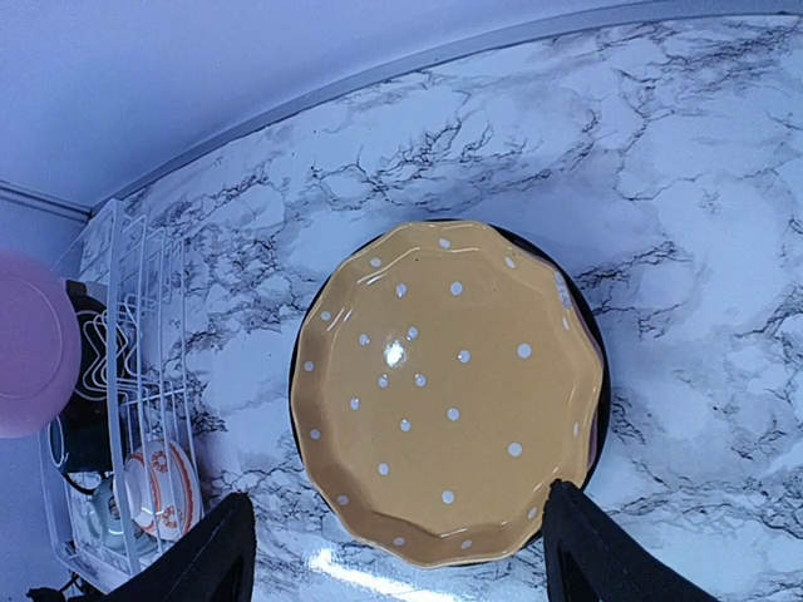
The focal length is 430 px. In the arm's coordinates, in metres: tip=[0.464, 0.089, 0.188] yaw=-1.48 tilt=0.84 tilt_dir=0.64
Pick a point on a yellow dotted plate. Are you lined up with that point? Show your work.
Yellow dotted plate: pixel (446, 389)
Where the gripper would land, going straight down: (525, 448)
Gap right in the image ≈ -0.045 m
Gap up in the image ≈ 0.032 m
Image right, in the arm's axes = (cos(yaw), sin(yaw)) = (cos(-1.48), sin(-1.48)) = (0.091, -0.996)
Image up, in the arm's axes = (-sin(yaw), cos(yaw)) = (0.996, 0.091)
Move = gap right × image right + gap up × image up = -0.045 × (0.091, -0.996) + 0.032 × (0.996, 0.091) = (0.028, 0.048) m
New position = tip + move = (0.464, 0.089) + (0.028, 0.048) = (0.492, 0.137) m
Length of the move = √(0.028² + 0.048²) = 0.056 m
Lined up (within 0.02 m)? 0.056 ≥ 0.02, so no
